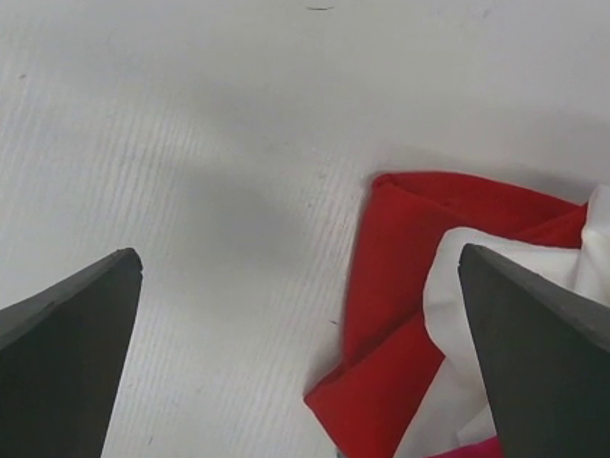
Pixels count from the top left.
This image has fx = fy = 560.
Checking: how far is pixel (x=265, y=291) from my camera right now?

It's about 31.4 centimeters away.

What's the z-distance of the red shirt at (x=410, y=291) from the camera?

Its depth is about 30.5 centimeters.

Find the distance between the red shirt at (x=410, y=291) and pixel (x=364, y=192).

approx 6.0 centimeters

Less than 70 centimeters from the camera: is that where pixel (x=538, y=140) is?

yes

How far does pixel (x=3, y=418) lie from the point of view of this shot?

Looks like 8.5 centimeters.

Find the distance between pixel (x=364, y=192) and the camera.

It's roughly 31.5 centimeters from the lens.

